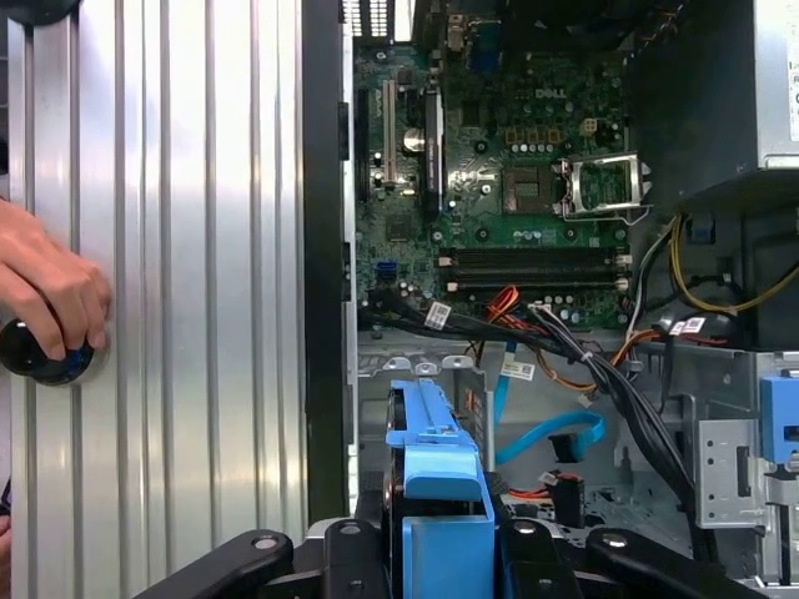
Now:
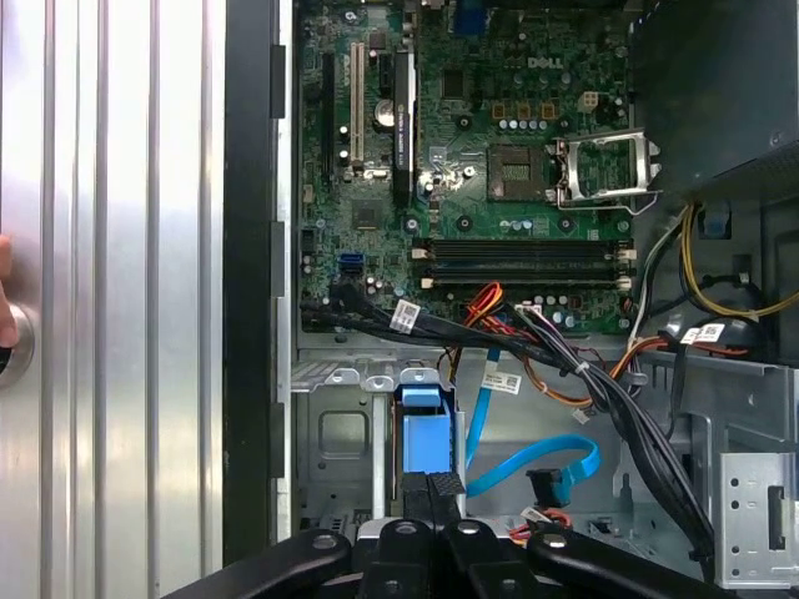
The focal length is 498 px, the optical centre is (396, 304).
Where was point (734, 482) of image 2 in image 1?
[710, 443]
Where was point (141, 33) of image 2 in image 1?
[198, 72]
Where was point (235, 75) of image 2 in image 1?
[311, 128]
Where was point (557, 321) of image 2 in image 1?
[564, 317]
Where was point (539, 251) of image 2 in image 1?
[548, 257]
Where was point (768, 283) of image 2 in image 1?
[748, 282]
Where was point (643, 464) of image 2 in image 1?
[639, 437]
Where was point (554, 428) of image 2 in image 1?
[563, 411]
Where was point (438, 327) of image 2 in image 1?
[465, 324]
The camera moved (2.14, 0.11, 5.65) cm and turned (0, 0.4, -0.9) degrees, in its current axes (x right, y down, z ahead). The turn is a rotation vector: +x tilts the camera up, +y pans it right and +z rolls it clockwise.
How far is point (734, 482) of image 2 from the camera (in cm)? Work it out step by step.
Same point in image 1: (710, 443)
Lens distortion: small
Without the rotation = (710, 443) rotated by (0, -0.4, 0.9) degrees = (703, 447)
Disparity in y = 447 - 482 = -35 px
Pixels from centre = 447 - 304 = 143 px
Depth = (focal length * move down - pixels from centre * move ahead) / disparity = (498 * 0.11 - 143 * 5.65) / (-35) = (54.78 - 807.95) / (-35) = -753.17 / (-35) = 21.5 cm
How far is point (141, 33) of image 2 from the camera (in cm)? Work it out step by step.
Same point in image 1: (198, 72)
Lens distortion: small
Without the rotation = (198, 72) rotated by (0, -0.4, 0.9) degrees = (198, 68)
Disparity in x = 198 - 141 = 57 px
Pixels from centre = 198 - 396 = -198 px
Depth = (focal length * move right - pixels from centre * move ahead) / disparity = (498 * 2.14 - (-198) * 5.65) / 57 = (1065.72 - (-1118.7)) / 57 = 2184.42 / 57 = 38.3 cm
